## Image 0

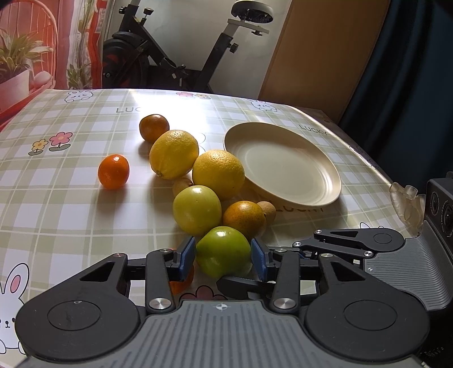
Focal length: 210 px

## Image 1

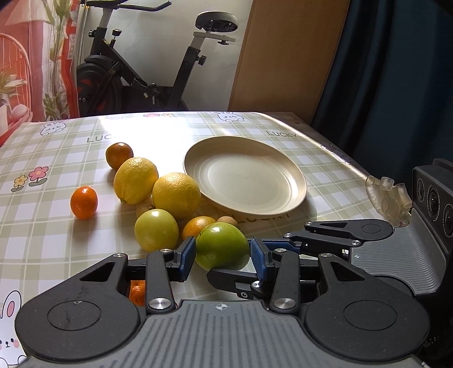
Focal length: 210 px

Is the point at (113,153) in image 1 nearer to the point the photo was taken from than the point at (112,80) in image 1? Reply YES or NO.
YES
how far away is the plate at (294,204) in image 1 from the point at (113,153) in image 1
26.8 cm
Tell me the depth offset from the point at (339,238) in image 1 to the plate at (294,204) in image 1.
13.1 cm
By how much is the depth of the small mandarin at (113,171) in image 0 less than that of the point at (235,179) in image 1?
12.4 cm
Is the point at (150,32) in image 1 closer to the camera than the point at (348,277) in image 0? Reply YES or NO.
NO
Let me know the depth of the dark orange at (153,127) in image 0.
27.0 cm
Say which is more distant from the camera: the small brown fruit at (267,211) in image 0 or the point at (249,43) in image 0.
the point at (249,43) in image 0
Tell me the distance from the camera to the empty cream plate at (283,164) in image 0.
32.1 cm
